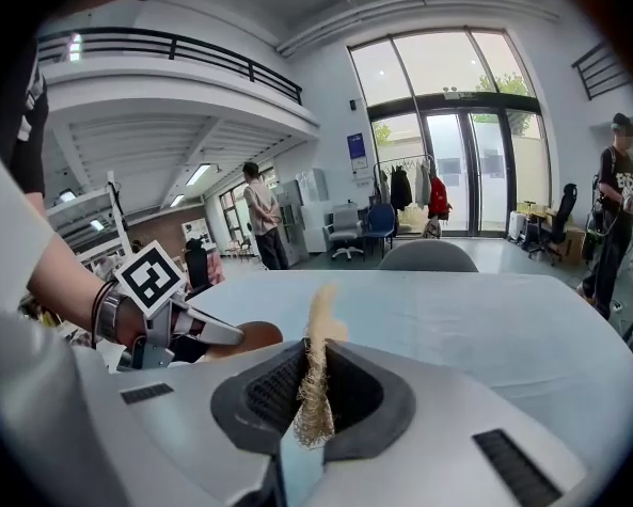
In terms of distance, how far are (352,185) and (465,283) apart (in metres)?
3.079

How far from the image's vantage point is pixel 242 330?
22.4cm

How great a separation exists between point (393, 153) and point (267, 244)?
2879mm

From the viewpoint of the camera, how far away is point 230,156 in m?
3.207

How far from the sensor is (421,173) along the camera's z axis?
2.135 m

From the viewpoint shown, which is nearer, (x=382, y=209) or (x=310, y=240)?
(x=382, y=209)

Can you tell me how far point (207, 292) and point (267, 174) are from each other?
13.354 feet

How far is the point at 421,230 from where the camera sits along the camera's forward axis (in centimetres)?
289.6

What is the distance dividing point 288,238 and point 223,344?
11.340 feet

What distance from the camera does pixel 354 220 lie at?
2640 mm

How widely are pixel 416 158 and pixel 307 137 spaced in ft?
6.965

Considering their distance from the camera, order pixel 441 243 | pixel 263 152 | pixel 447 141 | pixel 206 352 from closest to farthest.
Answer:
pixel 206 352, pixel 441 243, pixel 447 141, pixel 263 152

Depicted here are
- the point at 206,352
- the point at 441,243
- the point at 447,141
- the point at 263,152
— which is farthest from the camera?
the point at 263,152

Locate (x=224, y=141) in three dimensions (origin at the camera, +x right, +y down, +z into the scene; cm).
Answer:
(-175.0, -216.4, 250.6)

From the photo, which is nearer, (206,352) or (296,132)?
(206,352)

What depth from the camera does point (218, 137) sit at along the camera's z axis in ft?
7.473

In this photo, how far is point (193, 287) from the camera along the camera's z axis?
5.930ft

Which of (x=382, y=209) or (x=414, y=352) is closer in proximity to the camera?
(x=414, y=352)

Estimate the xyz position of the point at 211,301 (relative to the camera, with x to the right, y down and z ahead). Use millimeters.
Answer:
(-370, 167, 495)

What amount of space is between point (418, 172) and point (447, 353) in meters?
2.887

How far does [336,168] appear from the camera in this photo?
3.032m

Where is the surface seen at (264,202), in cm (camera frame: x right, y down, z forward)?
(-62.6, -61.9, 184.3)

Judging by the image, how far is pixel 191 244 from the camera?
1.867m
